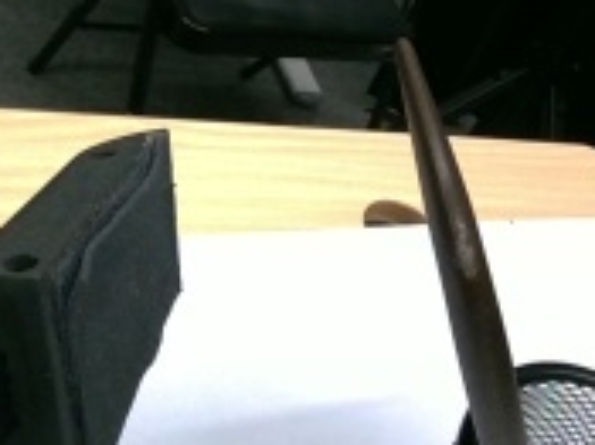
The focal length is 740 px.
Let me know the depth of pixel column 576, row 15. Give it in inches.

49.9 inches

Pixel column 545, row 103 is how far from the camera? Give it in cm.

137.5 centimeters

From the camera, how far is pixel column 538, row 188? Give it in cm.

49.7 centimeters

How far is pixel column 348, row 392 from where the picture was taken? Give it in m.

0.300 meters

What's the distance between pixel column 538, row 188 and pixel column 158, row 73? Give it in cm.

111.2 centimeters

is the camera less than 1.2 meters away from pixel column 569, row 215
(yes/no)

yes

